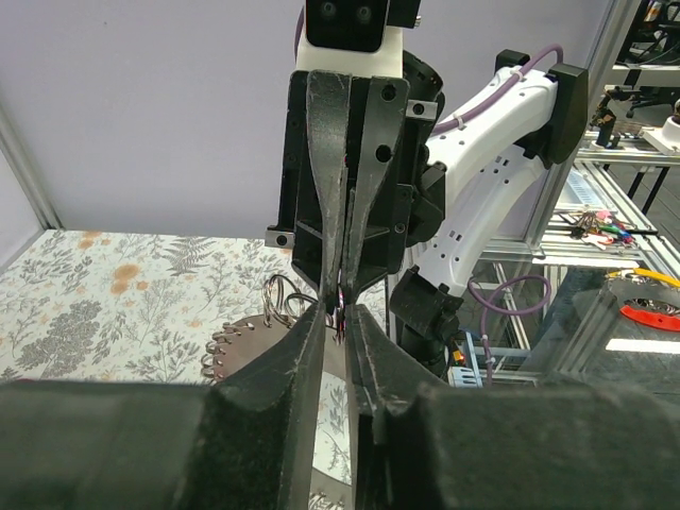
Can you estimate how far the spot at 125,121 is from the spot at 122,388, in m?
Approximately 0.857 meters.
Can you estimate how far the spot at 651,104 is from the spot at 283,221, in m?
Approximately 1.345 meters.
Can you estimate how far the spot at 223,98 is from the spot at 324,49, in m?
Approximately 0.563 meters.
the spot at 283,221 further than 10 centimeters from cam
Yep.
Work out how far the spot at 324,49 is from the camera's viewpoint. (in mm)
Approximately 218 millimeters.
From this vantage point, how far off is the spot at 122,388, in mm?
Looks like 33 millimeters.
